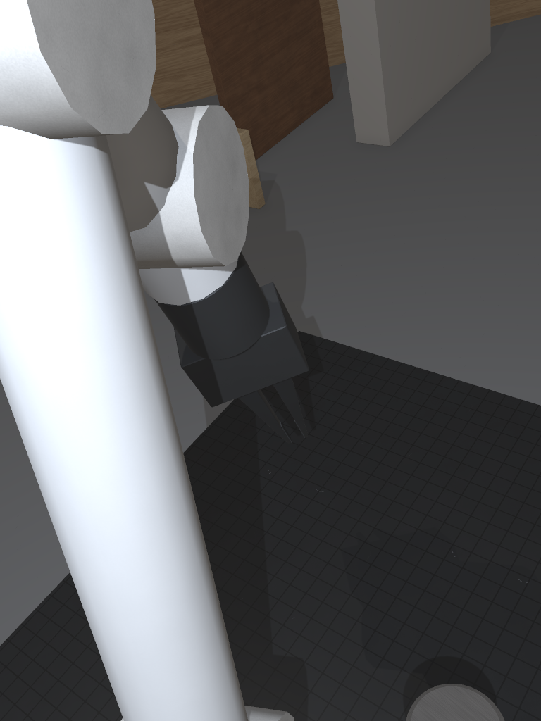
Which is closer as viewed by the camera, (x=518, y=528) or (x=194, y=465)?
(x=518, y=528)

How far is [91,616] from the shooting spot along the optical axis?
413 mm

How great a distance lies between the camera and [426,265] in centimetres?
231.5

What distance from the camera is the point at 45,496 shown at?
14.87 inches

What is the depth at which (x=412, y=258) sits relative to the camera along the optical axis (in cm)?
235.4

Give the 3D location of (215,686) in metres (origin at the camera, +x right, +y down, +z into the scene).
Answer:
(-0.032, 0.189, 0.444)

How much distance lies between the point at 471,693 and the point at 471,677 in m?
0.128

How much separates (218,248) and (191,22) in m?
3.348

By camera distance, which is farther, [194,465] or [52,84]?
[194,465]

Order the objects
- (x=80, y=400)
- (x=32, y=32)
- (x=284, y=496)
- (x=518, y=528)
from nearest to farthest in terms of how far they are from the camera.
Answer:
1. (x=32, y=32)
2. (x=80, y=400)
3. (x=518, y=528)
4. (x=284, y=496)

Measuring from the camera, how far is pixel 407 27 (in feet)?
9.155

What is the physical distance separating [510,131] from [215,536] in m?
2.420

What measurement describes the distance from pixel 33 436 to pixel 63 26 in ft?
0.583

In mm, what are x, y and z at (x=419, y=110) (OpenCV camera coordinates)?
(590, -992, 3028)

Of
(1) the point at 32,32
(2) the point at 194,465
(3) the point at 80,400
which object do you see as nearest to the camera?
(1) the point at 32,32

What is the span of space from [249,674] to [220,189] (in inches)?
19.46

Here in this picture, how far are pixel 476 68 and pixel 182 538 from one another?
334.7 centimetres

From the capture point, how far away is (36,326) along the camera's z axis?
0.316 m

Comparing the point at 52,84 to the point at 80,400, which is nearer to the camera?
the point at 52,84

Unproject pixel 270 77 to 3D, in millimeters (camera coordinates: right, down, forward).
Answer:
(1, -1111, 2997)

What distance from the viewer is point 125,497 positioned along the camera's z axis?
362mm

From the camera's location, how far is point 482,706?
1.865 feet

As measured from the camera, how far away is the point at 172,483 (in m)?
0.381
